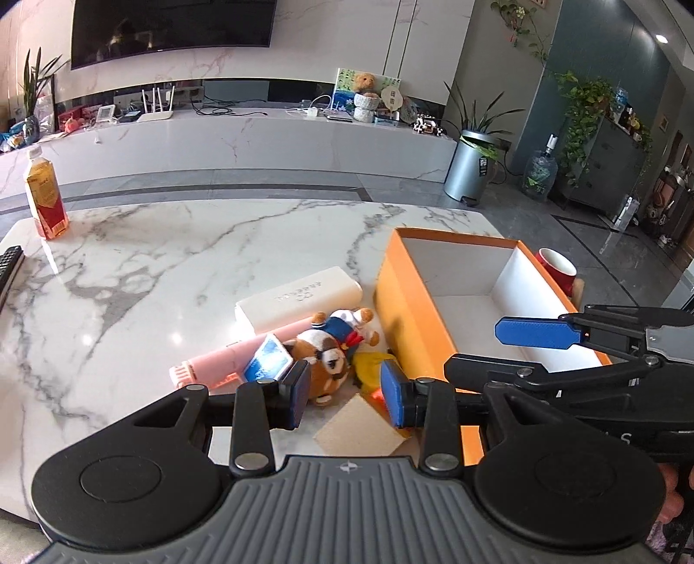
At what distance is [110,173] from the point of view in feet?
4.369

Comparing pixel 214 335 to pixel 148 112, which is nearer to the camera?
pixel 214 335

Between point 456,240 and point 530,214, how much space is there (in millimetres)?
1945

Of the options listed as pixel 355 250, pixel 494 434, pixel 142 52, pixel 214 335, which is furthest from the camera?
pixel 142 52

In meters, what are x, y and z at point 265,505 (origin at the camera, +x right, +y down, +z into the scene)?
(-0.015, 0.038, 0.047)

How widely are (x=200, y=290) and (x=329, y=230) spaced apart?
0.816 ft

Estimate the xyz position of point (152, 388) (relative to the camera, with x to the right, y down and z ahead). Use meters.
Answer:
(-0.201, 0.100, 0.279)

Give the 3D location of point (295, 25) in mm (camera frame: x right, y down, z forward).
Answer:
(-277, -1391, 1248)

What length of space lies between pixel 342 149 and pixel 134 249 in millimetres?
1426

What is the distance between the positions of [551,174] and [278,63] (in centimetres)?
205.1

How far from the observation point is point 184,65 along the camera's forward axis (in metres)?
1.250

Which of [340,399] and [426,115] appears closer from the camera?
[340,399]

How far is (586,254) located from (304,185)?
1827 millimetres

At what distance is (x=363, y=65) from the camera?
4.905 feet

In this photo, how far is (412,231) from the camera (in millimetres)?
374

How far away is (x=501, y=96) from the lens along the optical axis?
67.65 inches

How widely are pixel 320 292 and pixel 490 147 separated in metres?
1.630

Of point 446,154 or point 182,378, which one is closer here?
point 182,378

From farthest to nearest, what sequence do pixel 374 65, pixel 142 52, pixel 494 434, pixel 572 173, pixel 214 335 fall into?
pixel 572 173, pixel 374 65, pixel 142 52, pixel 214 335, pixel 494 434

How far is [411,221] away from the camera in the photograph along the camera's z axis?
62.7cm

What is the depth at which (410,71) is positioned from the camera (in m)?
1.551

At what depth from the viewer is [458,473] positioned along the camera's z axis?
57 mm

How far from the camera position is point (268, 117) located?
4.672 feet
